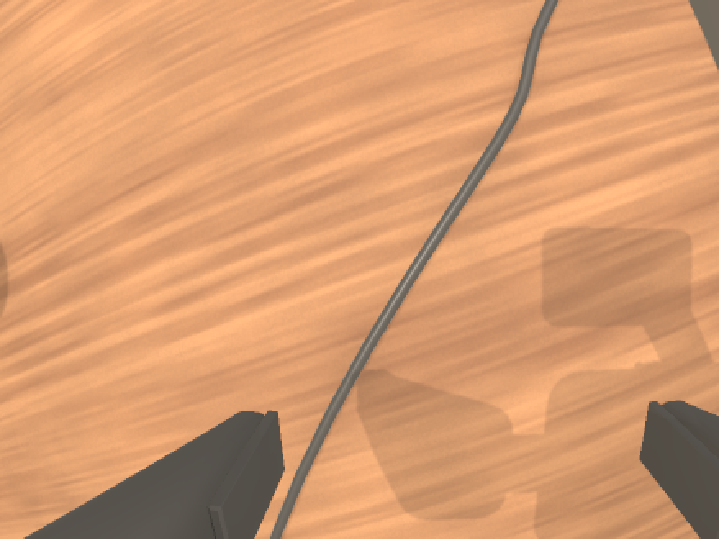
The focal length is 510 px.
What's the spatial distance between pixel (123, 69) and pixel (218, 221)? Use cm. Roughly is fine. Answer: 6 cm.
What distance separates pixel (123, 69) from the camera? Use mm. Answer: 151 mm.
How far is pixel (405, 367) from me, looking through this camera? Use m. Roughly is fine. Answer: 0.15 m.
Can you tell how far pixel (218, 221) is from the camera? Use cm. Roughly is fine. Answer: 15 cm.
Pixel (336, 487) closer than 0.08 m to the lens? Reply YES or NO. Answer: NO.
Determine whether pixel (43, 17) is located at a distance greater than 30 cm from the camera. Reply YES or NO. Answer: NO.
